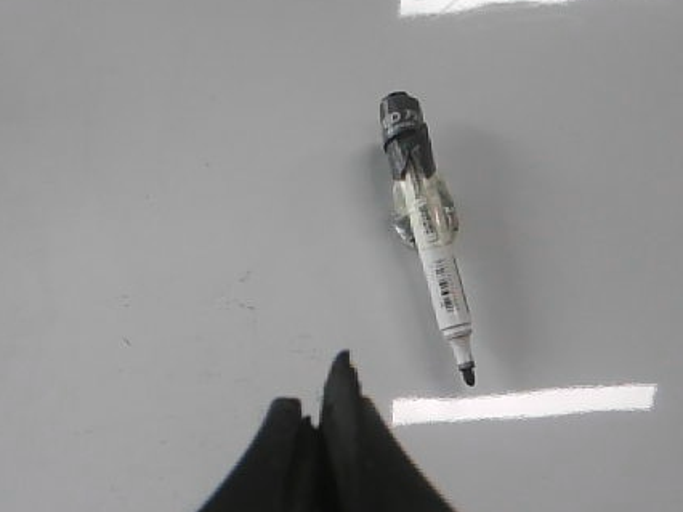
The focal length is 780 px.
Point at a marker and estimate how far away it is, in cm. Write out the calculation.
Pixel: (425, 209)
Edge pixels: (391, 93), (470, 386)
Apparent size = sqrt((470 - 391)**2 + (386 - 93)**2) = 303 px
Physical size ~ 13.6 cm
Depth = focal length * physical size / apparent size = 780 * 13.6 / 303 = 35.0 cm
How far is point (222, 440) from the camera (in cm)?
36.5
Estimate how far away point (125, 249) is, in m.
0.387
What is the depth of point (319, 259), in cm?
38.0
